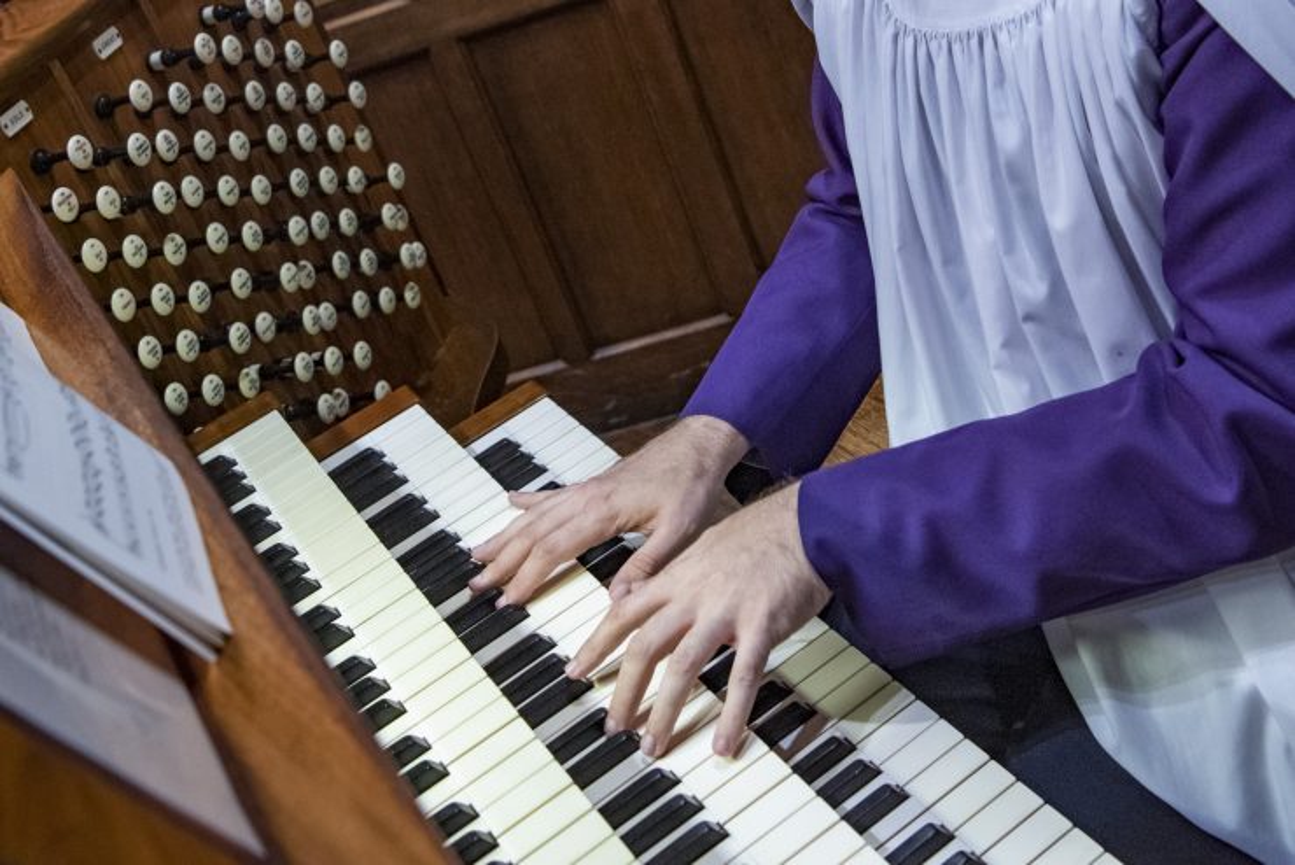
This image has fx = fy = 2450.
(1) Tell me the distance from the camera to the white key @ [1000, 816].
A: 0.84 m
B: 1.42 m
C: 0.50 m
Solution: B
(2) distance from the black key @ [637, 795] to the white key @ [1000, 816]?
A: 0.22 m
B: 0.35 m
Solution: A
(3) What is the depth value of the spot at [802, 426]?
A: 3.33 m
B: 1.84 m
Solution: B
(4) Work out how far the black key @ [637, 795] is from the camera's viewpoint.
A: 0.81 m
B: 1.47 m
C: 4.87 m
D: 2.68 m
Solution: B
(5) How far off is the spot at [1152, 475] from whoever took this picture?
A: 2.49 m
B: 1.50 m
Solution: B
